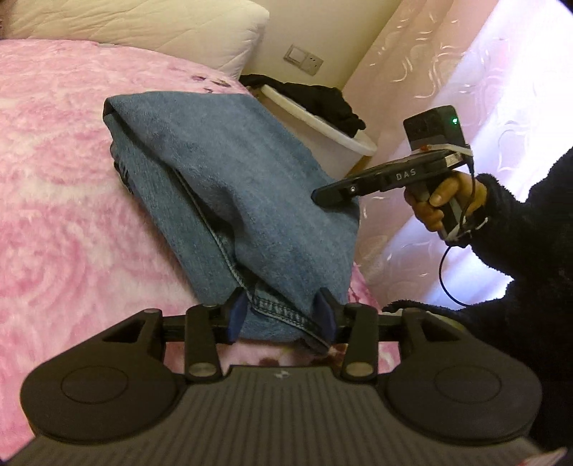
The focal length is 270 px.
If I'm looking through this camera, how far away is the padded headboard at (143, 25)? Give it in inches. 18.6 in
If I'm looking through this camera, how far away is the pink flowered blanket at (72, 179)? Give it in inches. 7.4 in
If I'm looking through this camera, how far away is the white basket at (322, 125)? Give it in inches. 28.5 in
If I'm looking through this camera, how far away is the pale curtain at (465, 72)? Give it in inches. 22.1 in
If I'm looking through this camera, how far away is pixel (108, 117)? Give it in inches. 6.2 in
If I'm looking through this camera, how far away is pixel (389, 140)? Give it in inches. 31.2 in
